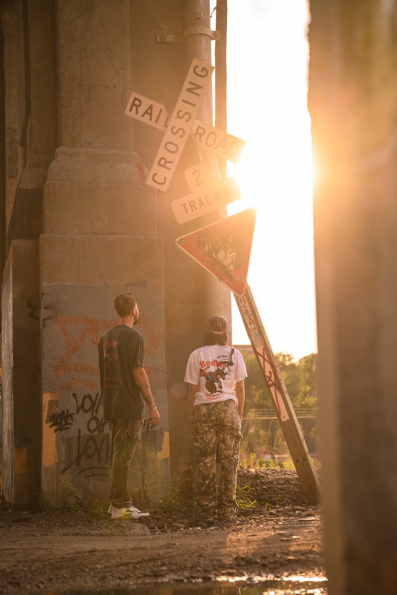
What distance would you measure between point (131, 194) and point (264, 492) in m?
3.68

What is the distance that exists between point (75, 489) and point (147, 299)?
2.09m

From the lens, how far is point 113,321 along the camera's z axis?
6.83 meters

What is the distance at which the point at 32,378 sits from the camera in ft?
23.0

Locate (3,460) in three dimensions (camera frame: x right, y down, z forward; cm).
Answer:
(-244, 204, 805)

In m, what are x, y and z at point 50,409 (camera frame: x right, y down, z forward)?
(-1.49, 1.13, 6.48)

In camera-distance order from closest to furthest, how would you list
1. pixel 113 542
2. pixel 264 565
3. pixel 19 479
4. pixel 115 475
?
pixel 264 565 < pixel 113 542 < pixel 115 475 < pixel 19 479

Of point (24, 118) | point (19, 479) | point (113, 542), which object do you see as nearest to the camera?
point (113, 542)

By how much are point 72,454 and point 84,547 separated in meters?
2.13

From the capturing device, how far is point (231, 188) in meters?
6.50

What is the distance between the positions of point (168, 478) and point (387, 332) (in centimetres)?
523

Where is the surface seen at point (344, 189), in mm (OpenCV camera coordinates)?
(443, -327, 1953)

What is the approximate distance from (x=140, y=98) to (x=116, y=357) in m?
2.73

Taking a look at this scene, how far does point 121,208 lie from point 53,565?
4.13m

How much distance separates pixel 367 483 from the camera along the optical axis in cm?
182

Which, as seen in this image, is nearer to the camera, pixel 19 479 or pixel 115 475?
pixel 115 475

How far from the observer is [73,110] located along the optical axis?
735 cm

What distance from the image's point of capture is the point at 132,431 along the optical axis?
570 cm

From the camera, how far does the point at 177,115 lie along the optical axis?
6.50 metres

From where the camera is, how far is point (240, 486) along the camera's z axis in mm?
7594

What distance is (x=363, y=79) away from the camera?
6.20ft

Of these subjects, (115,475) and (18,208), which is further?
(18,208)
